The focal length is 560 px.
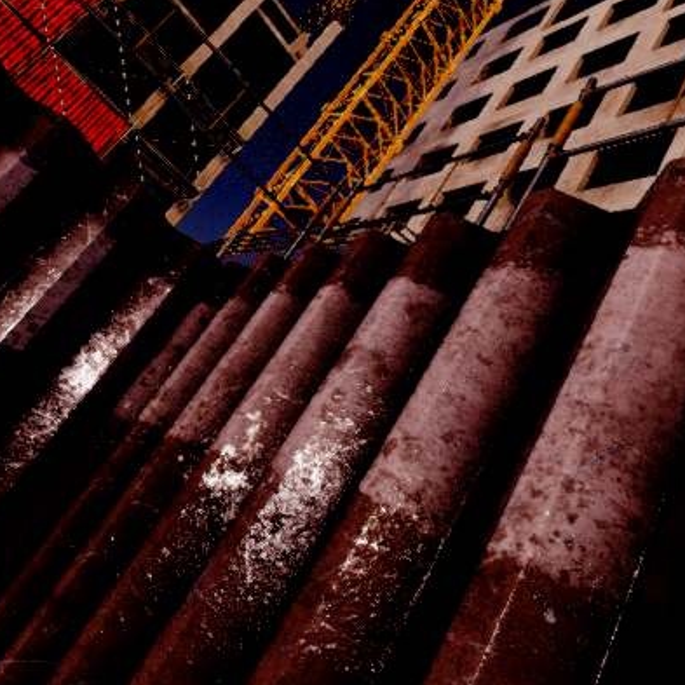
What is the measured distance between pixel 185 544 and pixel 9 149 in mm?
2538

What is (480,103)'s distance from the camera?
3209cm

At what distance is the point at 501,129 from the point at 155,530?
2815cm

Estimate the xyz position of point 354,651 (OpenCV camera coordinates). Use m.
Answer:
(0.03, 0.76, 1.30)

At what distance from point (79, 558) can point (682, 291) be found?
2551 millimetres

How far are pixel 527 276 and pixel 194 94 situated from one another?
33.5 metres

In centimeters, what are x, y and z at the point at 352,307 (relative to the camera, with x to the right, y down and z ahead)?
(6, -14, 253)

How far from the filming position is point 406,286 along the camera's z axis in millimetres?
2163

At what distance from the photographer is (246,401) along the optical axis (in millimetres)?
2416

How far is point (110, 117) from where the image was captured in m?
29.0

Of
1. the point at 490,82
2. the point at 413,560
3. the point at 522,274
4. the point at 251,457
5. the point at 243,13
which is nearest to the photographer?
the point at 413,560

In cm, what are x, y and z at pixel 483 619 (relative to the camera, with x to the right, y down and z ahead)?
(28, 55, 102)

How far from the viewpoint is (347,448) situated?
189cm

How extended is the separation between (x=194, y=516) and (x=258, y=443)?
1.19 feet

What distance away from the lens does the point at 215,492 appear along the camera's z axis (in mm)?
2209

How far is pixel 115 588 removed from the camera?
2123mm

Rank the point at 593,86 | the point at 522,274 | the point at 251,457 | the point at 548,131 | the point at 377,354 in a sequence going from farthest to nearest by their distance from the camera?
the point at 548,131 > the point at 593,86 > the point at 251,457 > the point at 377,354 > the point at 522,274

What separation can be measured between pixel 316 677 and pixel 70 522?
2.05 metres

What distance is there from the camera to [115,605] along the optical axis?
2.05m

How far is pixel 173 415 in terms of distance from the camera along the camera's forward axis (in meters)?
3.11

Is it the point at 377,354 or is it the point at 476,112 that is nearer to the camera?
the point at 377,354

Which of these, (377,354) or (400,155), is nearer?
(377,354)

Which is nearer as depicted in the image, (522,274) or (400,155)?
(522,274)
